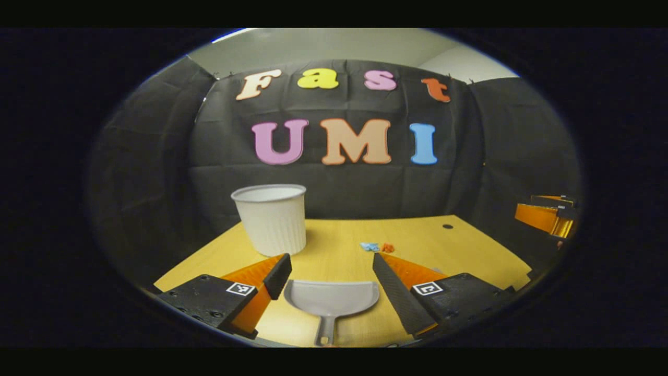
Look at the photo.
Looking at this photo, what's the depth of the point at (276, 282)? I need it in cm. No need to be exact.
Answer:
~10 cm
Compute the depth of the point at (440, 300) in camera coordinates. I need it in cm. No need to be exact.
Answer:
~5 cm
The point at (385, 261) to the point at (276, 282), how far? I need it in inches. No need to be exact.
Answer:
~4 in
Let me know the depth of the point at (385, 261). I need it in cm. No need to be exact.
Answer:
~12 cm
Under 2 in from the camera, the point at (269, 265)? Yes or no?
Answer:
No
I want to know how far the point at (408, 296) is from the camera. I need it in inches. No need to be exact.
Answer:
~3 in
